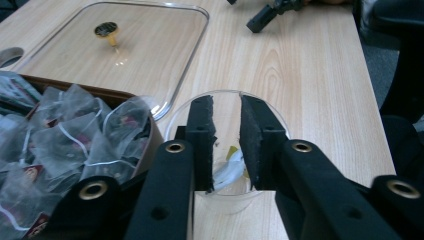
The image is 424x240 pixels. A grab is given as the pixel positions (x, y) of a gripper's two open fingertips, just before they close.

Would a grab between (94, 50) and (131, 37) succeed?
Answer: Yes

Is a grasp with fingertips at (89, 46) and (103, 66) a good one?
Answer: No

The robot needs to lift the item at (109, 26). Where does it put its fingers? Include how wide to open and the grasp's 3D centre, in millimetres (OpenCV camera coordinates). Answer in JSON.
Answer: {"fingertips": [[95, 50], [130, 37]], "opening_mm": 54, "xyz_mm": [-148, -114, 322]}

